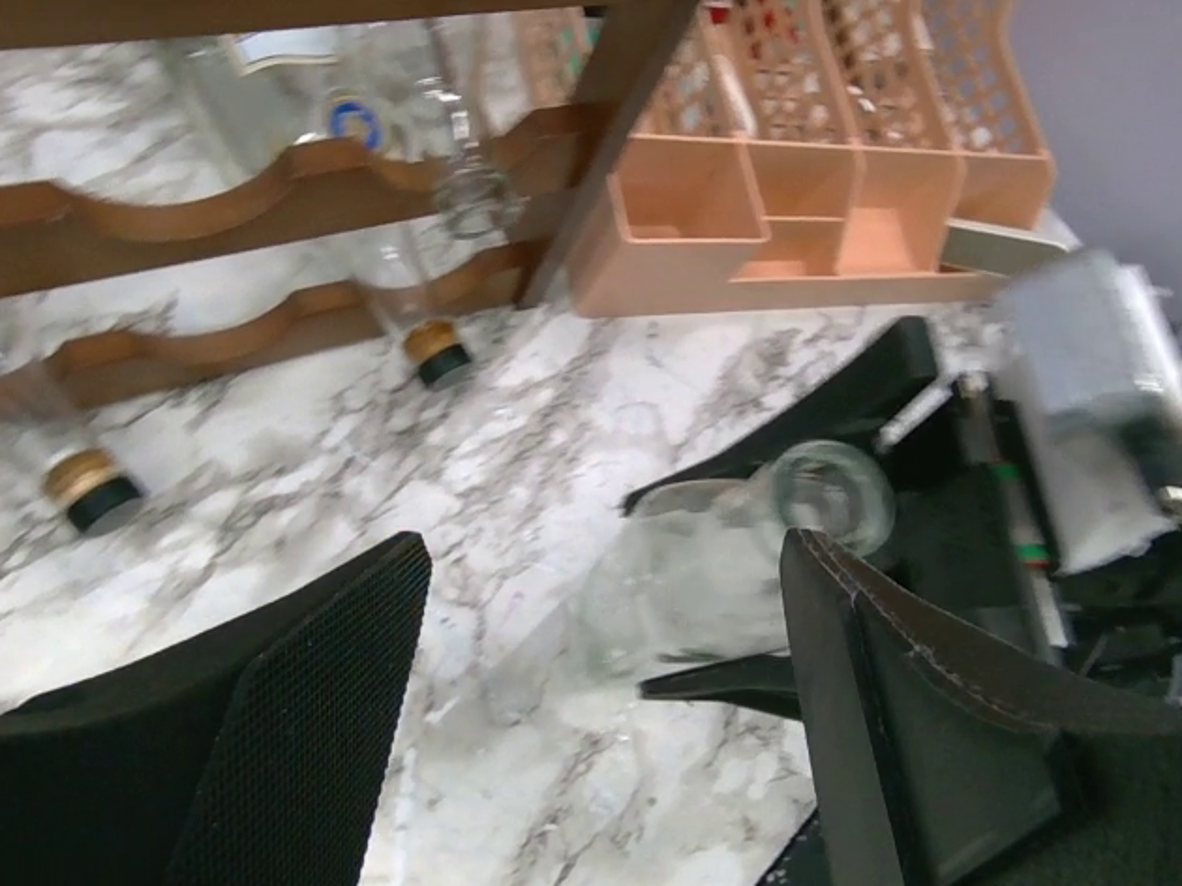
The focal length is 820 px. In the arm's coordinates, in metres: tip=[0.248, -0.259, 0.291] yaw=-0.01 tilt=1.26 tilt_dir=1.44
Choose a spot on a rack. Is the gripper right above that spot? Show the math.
Rack: pixel (29, 237)
Going straight down, the gripper lands at: (419, 677)
Error right in the picture ≈ -0.147 m
Error up in the picture ≈ 0.117 m
Picture right, in the arm's axes = (cos(yaw), sin(yaw)) = (cos(-0.01), sin(-0.01)) = (1.000, -0.010)
Picture up, in the arm's axes = (-sin(yaw), cos(yaw)) = (0.010, 1.000)
Move = error right × picture right + error up × picture up = -0.147 × (1.000, -0.010) + 0.117 × (0.010, 1.000) = (-0.146, 0.118) m
Target = tip + move = (0.248, -0.259) + (-0.146, 0.118) = (0.102, -0.141) m
Length of the move = √((-0.146)² + 0.118²) = 0.188 m
Lined up (within 0.02 m)? 0.188 ≥ 0.02, so no
